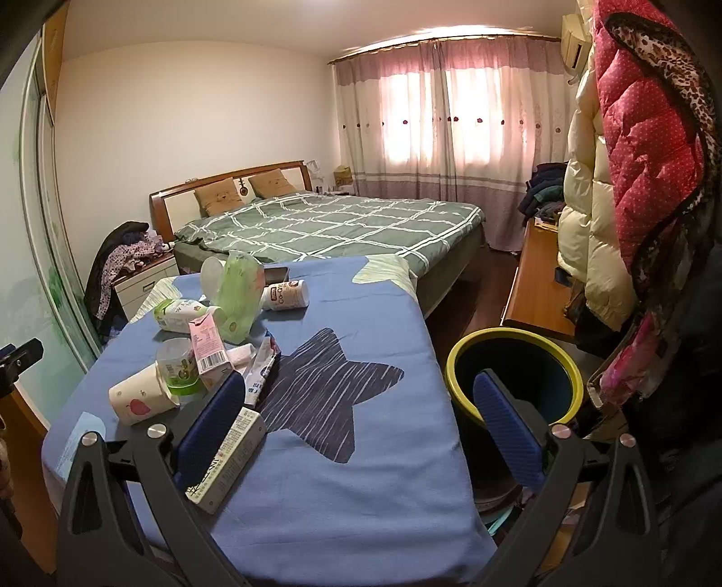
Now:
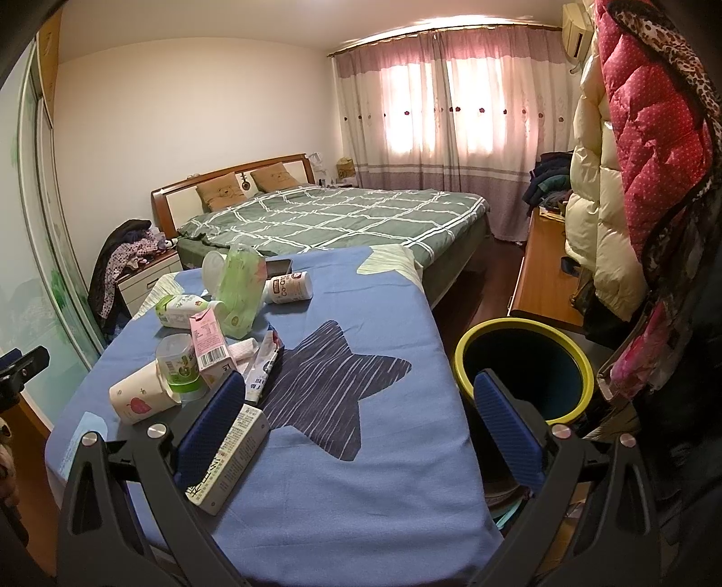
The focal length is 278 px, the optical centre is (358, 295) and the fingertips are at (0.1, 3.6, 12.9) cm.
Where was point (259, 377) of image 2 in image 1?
[257, 381]
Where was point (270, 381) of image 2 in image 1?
[268, 385]
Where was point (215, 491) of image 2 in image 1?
[213, 490]
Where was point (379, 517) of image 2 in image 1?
[372, 517]
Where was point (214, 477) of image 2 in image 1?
[212, 477]
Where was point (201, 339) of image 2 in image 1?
[200, 343]
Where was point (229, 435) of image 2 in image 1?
[228, 436]
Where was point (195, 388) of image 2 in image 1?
[194, 391]
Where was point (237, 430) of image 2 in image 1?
[235, 432]
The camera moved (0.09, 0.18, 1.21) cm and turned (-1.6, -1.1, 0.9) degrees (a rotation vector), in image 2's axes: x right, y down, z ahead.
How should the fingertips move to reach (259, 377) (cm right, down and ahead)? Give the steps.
In image 1: (257, 381)
Lens distortion: small
Corrected for the turn = (257, 381) rotated by (1.6, 1.1, -0.9) degrees = (265, 374)
Disparity in x = 265 − 259 = 6 px, too small to triangulate
Depth by eye ≈ 29.6 cm
Right of the camera ≈ -11.4 cm
Down from the camera ≈ 9.4 cm
From the fingertips = (right, down, depth) − fingertips = (-11.4, 9.4, 29.6) − (0.1, 3.6, 12.9) = (-11.5, 5.8, 16.7) cm
Between the fingers? no
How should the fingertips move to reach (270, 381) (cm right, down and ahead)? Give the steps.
In image 1: (268, 385)
Lens distortion: small
Corrected for the turn = (268, 385) rotated by (1.6, 1.1, -0.9) degrees = (276, 377)
Disparity in x = 276 − 270 = 6 px, too small to triangulate
Depth by eye ≈ 31.6 cm
Right of the camera ≈ -10.7 cm
Down from the camera ≈ 10.5 cm
From the fingertips = (right, down, depth) − fingertips = (-10.7, 10.5, 31.6) − (0.1, 3.6, 12.9) = (-10.8, 6.9, 18.7) cm
Between the fingers? no
